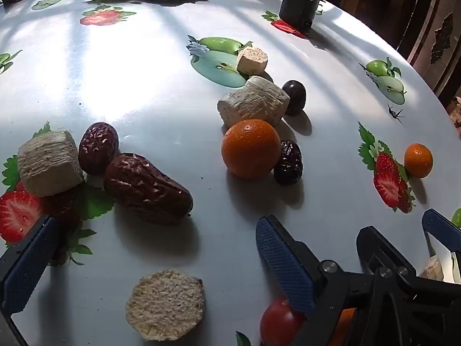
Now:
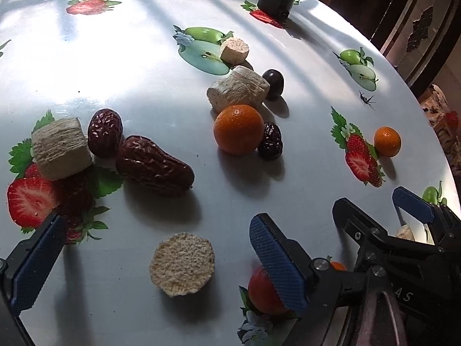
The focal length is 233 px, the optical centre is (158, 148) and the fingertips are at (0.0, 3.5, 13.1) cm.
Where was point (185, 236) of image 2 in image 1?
[170, 274]
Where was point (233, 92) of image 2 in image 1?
[246, 105]
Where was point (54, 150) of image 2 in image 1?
[37, 164]
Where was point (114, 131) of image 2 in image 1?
[107, 147]
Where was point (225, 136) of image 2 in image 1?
[233, 155]
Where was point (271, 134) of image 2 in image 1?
[289, 154]
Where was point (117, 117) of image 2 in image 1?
[112, 131]
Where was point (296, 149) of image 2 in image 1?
[317, 172]
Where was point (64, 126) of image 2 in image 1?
[49, 140]
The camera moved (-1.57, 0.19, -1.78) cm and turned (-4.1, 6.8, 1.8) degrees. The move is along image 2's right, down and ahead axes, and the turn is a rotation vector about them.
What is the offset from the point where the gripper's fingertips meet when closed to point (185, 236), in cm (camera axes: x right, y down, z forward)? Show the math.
In image 1: (170, 274)
Lens distortion: large, but it mostly cancels out here
Corrected for the turn = (170, 274) rotated by (4.1, -6.8, -1.8) degrees = (146, 253)
Shift in x = 146 − 185 = -39 px
Pixels from centre = 146 − 158 = -12 px
Depth = (focal length × move right − pixels from centre × move ahead) ÷ shift = (233 × (-1.57) − (-12) × (-1.78)) ÷ (-39) = (-365.81 − 21.36) ÷ (-39) = -387.17 ÷ (-39) = 9.9 cm
Right of the camera ≈ 1.2 cm
Down from the camera ≈ 3.9 cm
Offset = (right, down, depth) − fingertips = (1.2, 3.9, 9.9) − (0.0, 3.5, 13.1) = (1.2, 0.4, -3.2) cm
Between the fingers? maybe
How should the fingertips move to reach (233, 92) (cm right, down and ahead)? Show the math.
In image 1: (246, 105)
Lens distortion: small
Corrected for the turn = (246, 105) rotated by (4.1, -6.8, -1.8) degrees = (215, 87)
Shift in x = 215 − 233 = -18 px
Pixels from centre = 215 − 158 = 57 px
Depth = (focal length × move right − pixels from centre × move ahead) ÷ shift = (233 × (-1.57) − 57 × (-1.78)) ÷ (-18) = (-365.81 − (-101.46)) ÷ (-18) = -264.35 ÷ (-18) = 14.7 cm
Right of the camera ≈ 5.0 cm
Down from the camera ≈ -3.7 cm
Offset = (right, down, depth) − fingertips = (5.0, -3.7, 14.7) − (0.0, 3.5, 13.1) = (5.0, -7.2, 1.6) cm
Between the fingers? no
